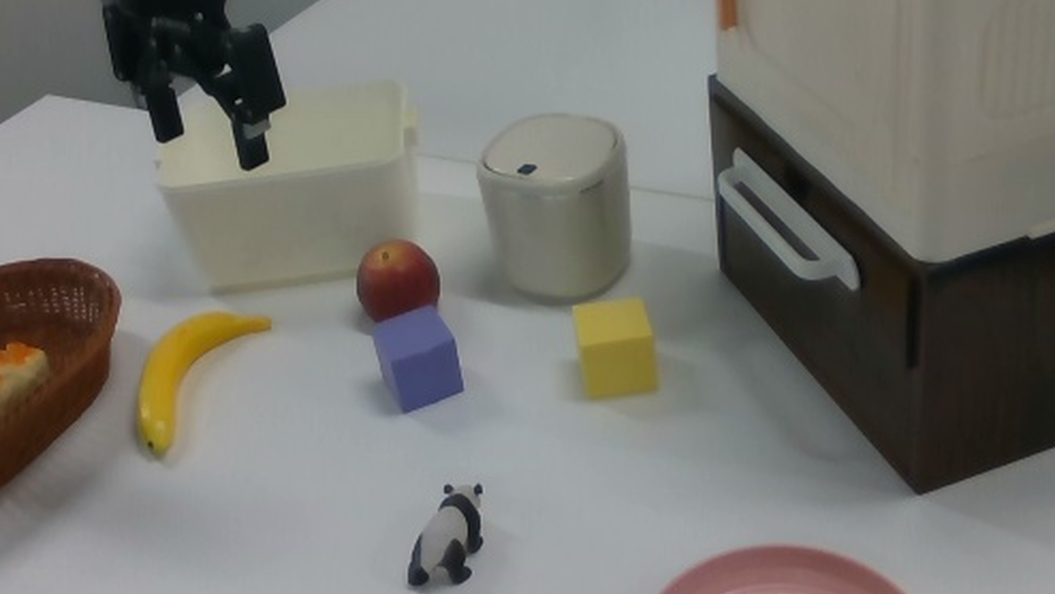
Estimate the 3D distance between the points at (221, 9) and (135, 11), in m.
0.054
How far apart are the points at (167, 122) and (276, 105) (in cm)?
12.2
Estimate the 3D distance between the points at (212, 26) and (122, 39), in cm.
9.9
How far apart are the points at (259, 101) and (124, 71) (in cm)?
13.3
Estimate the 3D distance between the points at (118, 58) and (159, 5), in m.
0.110
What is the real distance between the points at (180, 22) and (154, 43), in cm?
2.8
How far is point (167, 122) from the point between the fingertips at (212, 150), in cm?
4.5
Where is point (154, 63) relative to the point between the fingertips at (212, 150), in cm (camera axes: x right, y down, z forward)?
-3.0, -5.8, -3.7
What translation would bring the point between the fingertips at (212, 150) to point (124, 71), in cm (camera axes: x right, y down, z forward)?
-6.3, -5.7, -0.1
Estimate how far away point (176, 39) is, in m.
0.876
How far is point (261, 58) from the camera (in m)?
0.855
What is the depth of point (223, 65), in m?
0.882
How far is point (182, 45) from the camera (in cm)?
86.4
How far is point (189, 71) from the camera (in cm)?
88.4
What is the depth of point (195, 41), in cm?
86.4
